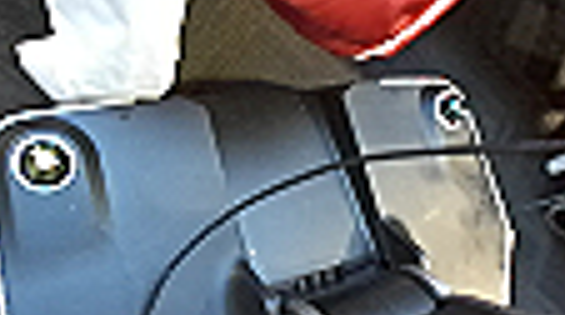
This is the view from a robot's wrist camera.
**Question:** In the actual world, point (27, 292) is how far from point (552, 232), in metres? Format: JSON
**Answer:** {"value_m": 1.252}

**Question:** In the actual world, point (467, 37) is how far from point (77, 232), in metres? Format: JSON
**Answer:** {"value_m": 1.124}

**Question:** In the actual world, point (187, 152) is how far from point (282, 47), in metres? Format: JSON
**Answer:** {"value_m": 0.446}

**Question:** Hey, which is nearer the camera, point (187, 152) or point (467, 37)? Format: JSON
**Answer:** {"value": "point (187, 152)"}

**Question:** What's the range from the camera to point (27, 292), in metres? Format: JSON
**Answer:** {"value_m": 0.372}

